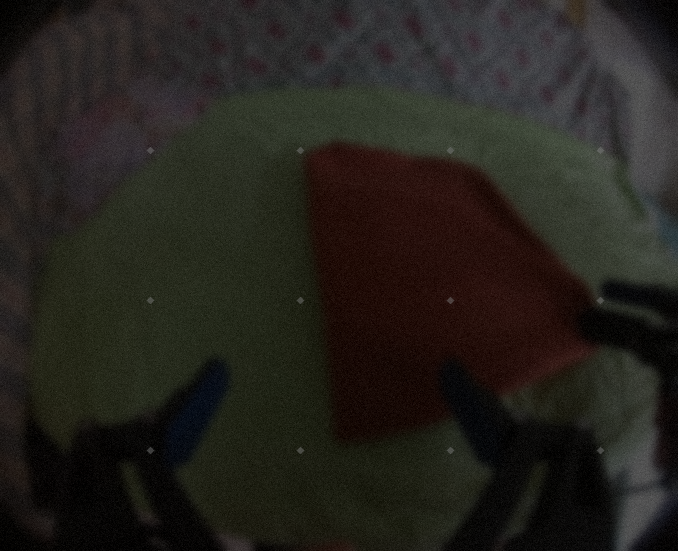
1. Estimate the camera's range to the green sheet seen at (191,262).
25.2 centimeters.
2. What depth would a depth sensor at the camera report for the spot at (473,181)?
27.5 centimeters.
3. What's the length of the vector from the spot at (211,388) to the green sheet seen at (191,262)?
20.5 centimeters.
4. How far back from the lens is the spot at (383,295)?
19.3 centimeters.
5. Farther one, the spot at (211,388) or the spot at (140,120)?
The spot at (140,120).
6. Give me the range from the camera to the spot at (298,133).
39.7 centimeters.
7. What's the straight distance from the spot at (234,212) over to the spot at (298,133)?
20.8 centimeters.
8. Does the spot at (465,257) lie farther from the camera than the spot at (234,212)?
No.
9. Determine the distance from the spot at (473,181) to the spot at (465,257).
13.9 centimeters.
